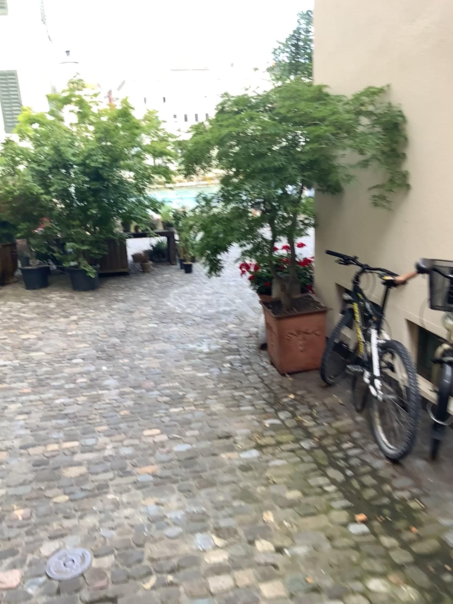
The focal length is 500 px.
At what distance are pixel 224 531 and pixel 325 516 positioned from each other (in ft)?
1.60

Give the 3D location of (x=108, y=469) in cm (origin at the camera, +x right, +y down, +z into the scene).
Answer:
(-67, 100, 287)

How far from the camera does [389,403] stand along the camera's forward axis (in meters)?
2.91

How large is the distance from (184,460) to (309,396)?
122 cm

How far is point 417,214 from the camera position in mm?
3172

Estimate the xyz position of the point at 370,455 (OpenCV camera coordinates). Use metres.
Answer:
(0.83, 0.92, 2.88)

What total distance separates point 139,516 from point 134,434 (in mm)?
877

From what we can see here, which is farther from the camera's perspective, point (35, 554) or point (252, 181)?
point (252, 181)

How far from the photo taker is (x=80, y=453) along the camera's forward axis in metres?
3.06

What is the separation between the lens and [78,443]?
3182 mm

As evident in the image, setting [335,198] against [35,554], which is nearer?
[35,554]

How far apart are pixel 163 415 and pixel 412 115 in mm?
2568

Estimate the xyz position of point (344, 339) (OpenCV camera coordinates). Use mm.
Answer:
(934, 349, 3941)

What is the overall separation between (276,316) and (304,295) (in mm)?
481

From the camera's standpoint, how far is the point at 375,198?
3.51 metres

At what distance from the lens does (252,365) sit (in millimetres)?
4555

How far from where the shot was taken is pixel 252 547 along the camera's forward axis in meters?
2.19

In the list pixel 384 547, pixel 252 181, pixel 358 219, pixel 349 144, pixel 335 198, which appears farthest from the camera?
pixel 335 198

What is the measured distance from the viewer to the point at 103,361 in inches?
188

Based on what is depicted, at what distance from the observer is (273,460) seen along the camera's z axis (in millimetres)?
2906

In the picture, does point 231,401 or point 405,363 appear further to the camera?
point 231,401

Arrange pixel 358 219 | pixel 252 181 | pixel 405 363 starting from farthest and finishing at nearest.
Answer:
1. pixel 358 219
2. pixel 252 181
3. pixel 405 363

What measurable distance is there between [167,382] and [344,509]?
6.82 feet
